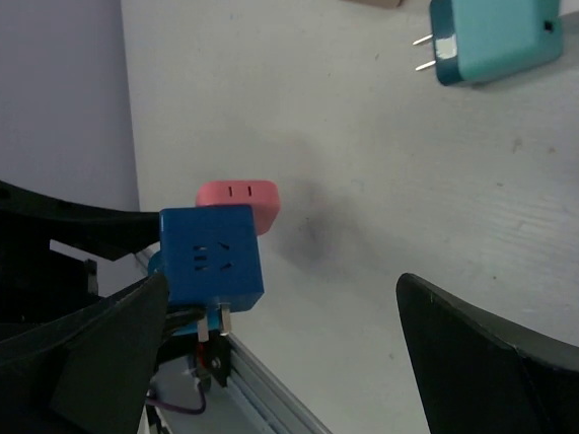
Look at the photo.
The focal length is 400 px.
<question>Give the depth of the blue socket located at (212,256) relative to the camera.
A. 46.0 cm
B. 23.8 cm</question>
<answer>B</answer>
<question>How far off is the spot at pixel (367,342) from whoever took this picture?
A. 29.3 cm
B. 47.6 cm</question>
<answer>A</answer>
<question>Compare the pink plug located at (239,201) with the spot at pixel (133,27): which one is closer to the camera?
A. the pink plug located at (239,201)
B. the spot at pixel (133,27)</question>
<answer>A</answer>
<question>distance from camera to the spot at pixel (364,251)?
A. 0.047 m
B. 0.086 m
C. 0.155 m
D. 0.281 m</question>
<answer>D</answer>
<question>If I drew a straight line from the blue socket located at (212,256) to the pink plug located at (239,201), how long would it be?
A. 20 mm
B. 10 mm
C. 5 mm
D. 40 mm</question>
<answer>D</answer>
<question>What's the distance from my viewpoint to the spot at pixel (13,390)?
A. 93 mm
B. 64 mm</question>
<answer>B</answer>
